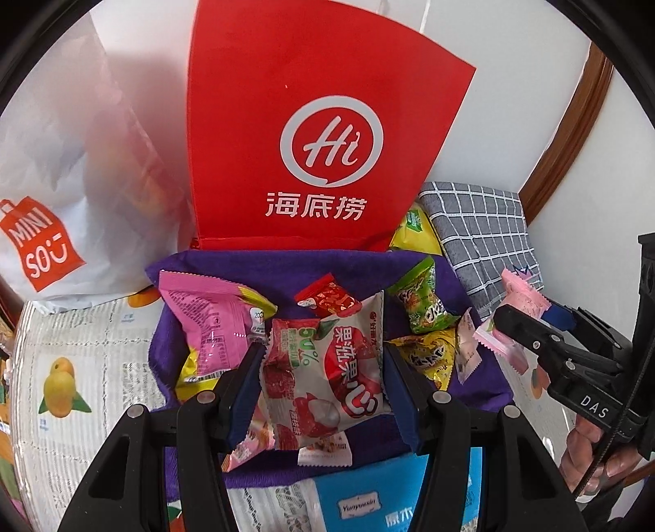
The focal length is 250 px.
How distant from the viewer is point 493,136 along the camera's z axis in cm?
31.7

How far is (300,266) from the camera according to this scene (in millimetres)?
264

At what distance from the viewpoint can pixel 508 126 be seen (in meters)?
0.300

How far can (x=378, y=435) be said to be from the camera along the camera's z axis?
18.9 centimetres

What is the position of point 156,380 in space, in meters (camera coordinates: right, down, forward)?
(-0.121, 0.070, 0.144)

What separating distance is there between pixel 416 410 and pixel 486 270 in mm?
348

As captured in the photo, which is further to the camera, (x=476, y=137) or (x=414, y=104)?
(x=476, y=137)

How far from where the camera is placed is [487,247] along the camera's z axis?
0.358 metres

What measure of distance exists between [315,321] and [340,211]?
0.151 m

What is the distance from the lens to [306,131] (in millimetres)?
162

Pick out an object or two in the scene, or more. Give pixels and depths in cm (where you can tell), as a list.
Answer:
- small red candy [328,299]: 24.6 cm
- purple cloth [213,266]: 23.2 cm
- pink-and-yellow bag [213,323]: 16.2 cm
- white-and-red lychee jelly packet [328,368]: 10.2 cm
- white plastic bag [62,164]
- yellow packet [430,356]: 20.7 cm

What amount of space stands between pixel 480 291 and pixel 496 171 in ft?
0.980

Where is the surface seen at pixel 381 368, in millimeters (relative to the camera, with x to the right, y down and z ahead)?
(26, 37, 105)

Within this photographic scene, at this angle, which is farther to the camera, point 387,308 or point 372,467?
point 387,308

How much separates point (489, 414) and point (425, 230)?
30.1 centimetres

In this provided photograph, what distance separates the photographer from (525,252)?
16.48 inches

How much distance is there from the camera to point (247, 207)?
0.208 meters

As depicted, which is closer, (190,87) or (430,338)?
(190,87)
